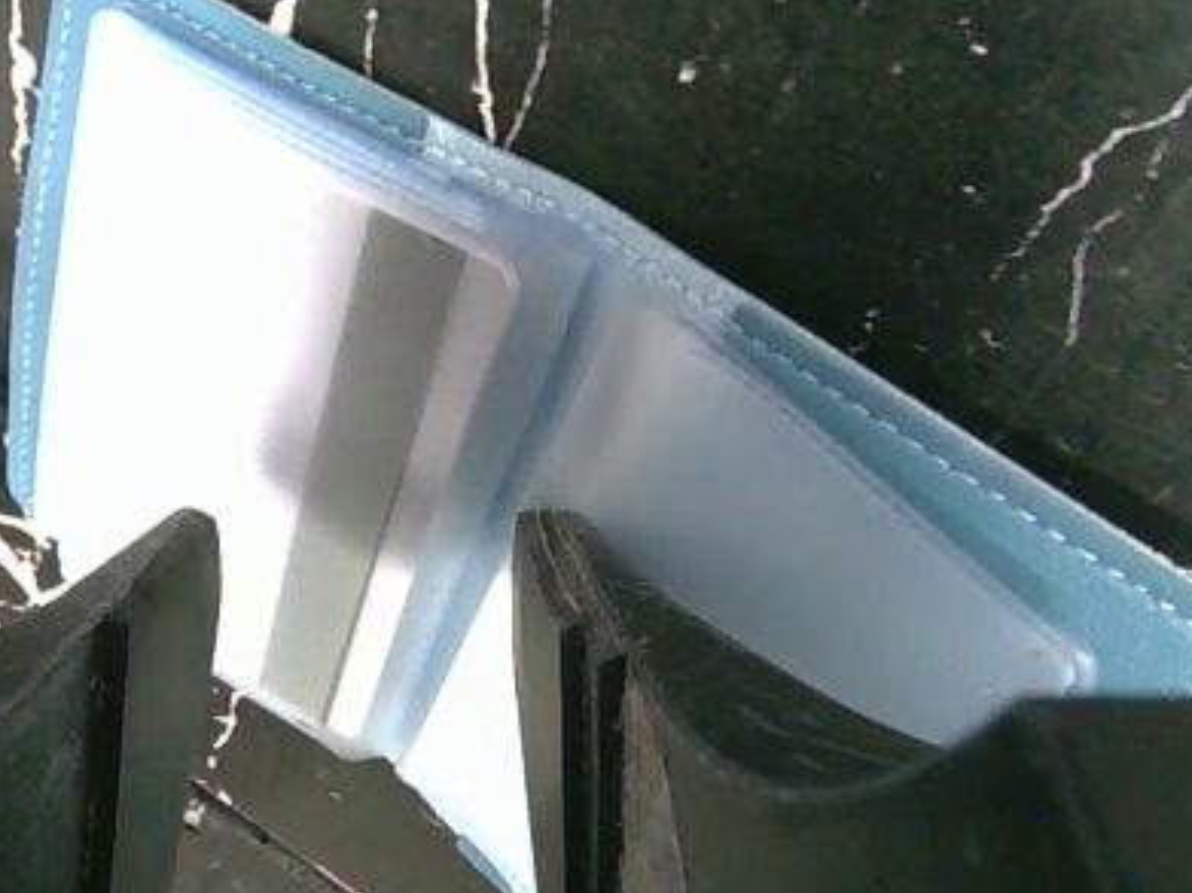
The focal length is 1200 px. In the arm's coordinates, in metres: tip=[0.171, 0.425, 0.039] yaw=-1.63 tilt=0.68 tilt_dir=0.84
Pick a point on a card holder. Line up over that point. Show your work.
Card holder: at (315, 321)
Where the gripper would land: (403, 496)
Offset right in the image: about -0.013 m
Offset up in the image: about 0.021 m
Image right, in the arm's axes = (cos(yaw), sin(yaw)) = (cos(-1.63), sin(-1.63)) = (-0.059, -0.998)
Image up, in the arm's axes = (-sin(yaw), cos(yaw)) = (0.998, -0.059)
Move = offset right * image right + offset up * image up = -0.013 * (-0.059, -0.998) + 0.021 * (0.998, -0.059) = (0.022, 0.012) m
Target = tip + move = (0.171, 0.425) + (0.022, 0.012) = (0.193, 0.437) m
Length of the move = sqrt(0.022^2 + 0.012^2) = 0.025 m
Lined up already (within 0.02 m)? 0.025 >= 0.02, so no
